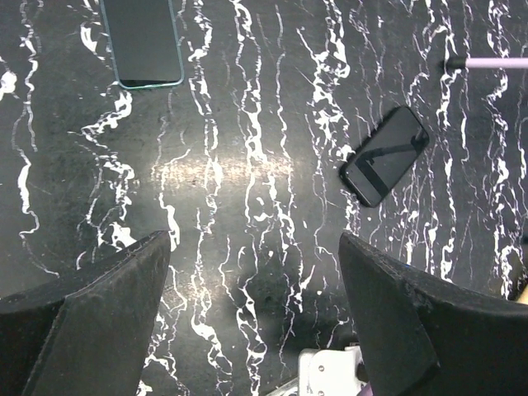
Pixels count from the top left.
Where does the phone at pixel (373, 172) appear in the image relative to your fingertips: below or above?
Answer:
above
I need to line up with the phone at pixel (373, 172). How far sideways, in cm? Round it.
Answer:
right 16 cm
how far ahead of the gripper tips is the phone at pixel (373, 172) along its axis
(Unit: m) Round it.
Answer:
0.24 m
